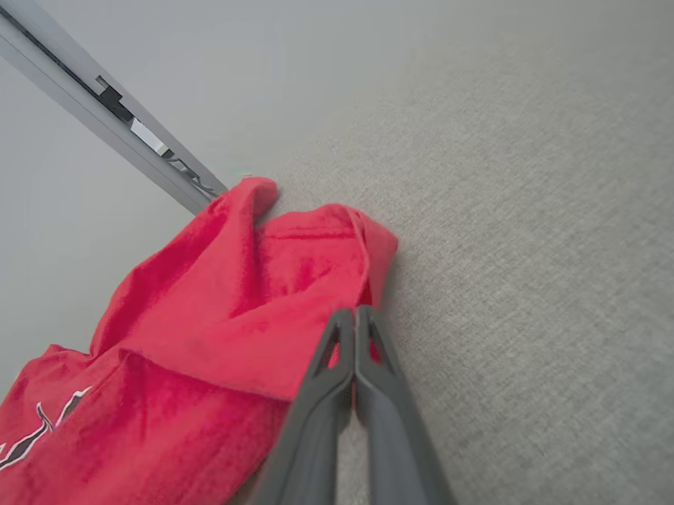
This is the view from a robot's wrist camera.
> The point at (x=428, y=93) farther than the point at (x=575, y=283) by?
13.5 cm
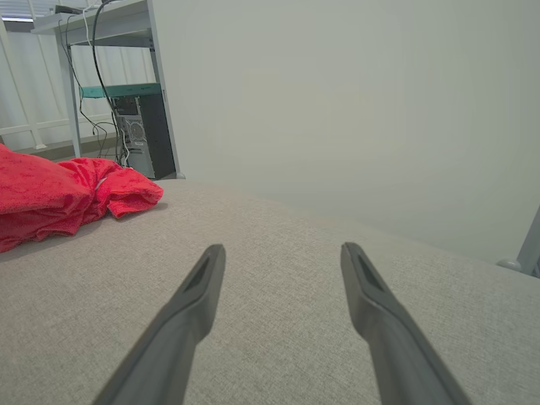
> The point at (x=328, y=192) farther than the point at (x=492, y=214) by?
19.0 cm
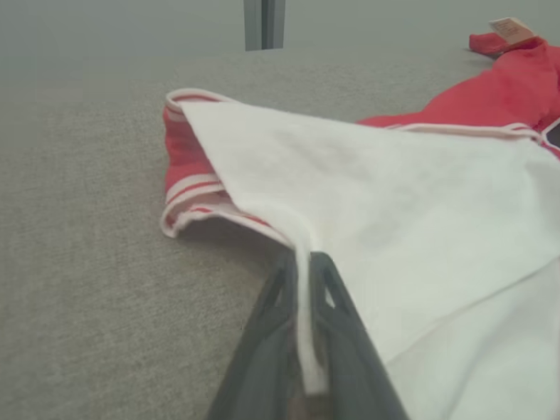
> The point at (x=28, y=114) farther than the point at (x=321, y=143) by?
7.8 cm
